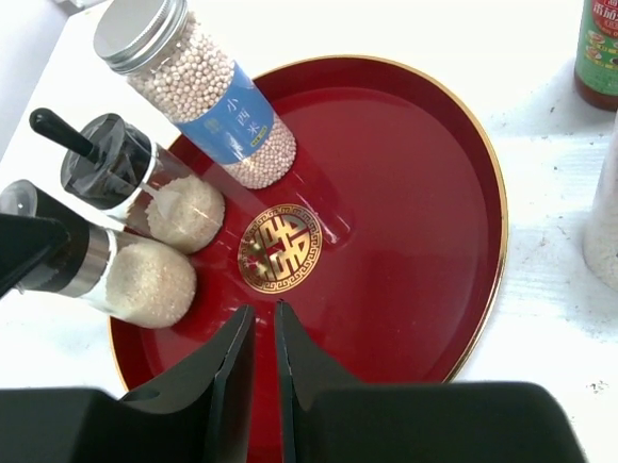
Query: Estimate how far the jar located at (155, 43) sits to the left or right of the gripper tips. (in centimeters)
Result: 5.8 cm to the left, more or less.
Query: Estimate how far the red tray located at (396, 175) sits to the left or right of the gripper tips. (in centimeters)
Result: 8.5 cm to the right, more or less.
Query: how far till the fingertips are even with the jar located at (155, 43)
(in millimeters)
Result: About 143 mm along the axis.
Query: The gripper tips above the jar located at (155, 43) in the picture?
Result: No.
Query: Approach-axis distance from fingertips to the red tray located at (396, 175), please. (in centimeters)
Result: 14.2 cm in the pointing direction.
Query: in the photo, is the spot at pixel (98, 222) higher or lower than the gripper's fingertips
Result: In the photo, the spot at pixel (98, 222) appears higher than the gripper's fingertips.
